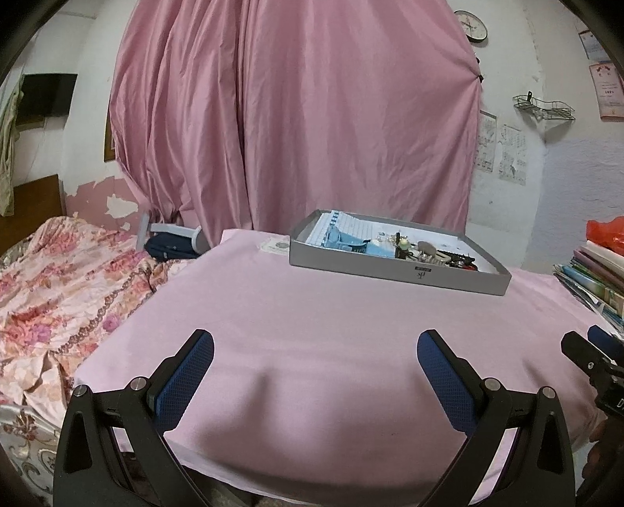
Less than 48 centimetres between the lens and the spot at pixel (283,112)?
A: Yes B: No
B: No
Checking: how far is the spot at pixel (133,253) from my camera right now?
A: 87.9 centimetres B: 50.1 centimetres
A: 87.9 centimetres
Give me the depth of the spot at pixel (361,100).
A: 47.2 centimetres B: 75.4 centimetres
B: 75.4 centimetres
Pick the nearer of the spot at pixel (176,447) and the spot at pixel (334,198).
A: the spot at pixel (334,198) B: the spot at pixel (176,447)
B: the spot at pixel (176,447)
